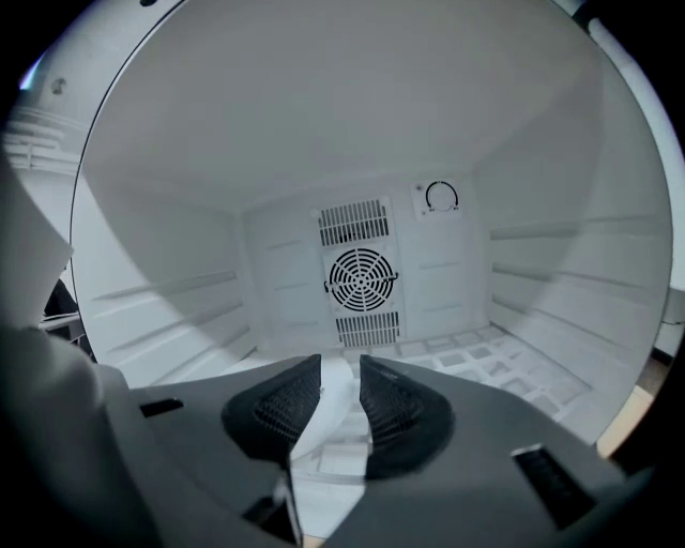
Of point [352, 174] and point [477, 351], the shallower in depth is point [477, 351].
Checking point [258, 322] against point [445, 247], the one with less depth is point [445, 247].
Of point [475, 373] and point [293, 326], nearest the camera position is point [475, 373].
The camera sees point [405, 336] at a depth of 213 mm.
